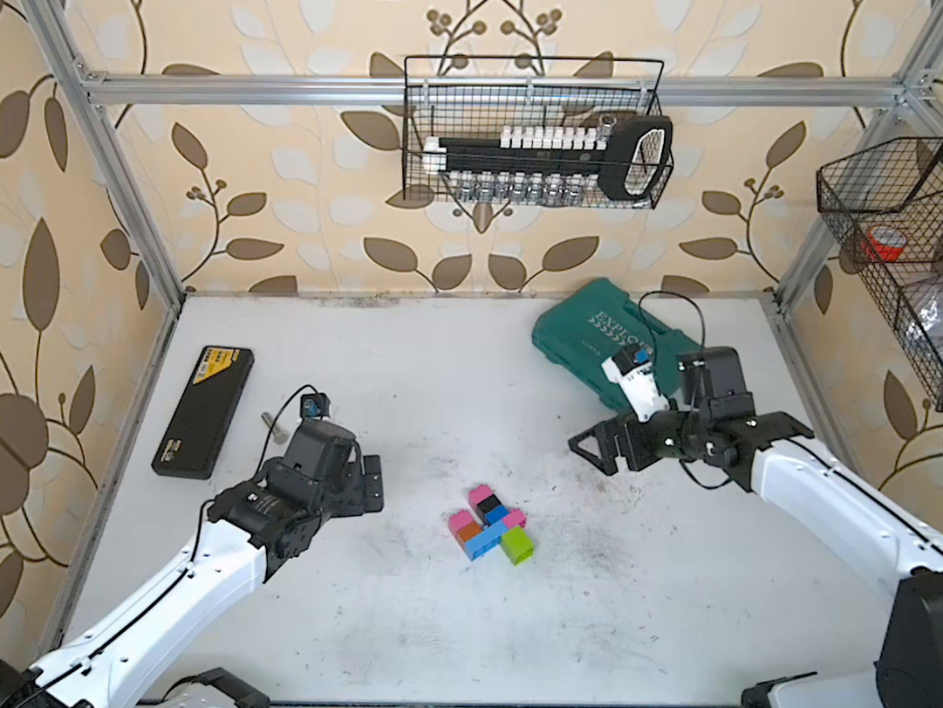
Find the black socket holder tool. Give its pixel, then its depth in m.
(628, 158), 0.849 m
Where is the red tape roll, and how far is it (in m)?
(885, 241), 0.816 m
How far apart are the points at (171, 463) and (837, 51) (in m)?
1.15
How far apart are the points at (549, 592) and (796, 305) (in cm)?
77.4
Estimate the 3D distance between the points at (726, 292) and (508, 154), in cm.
64.2
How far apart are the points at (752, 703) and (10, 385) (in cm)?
95.4
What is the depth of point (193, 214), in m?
1.12
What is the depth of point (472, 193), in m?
0.90
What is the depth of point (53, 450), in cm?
90.8
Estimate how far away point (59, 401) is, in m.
0.92
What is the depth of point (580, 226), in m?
1.14
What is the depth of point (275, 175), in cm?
105.9
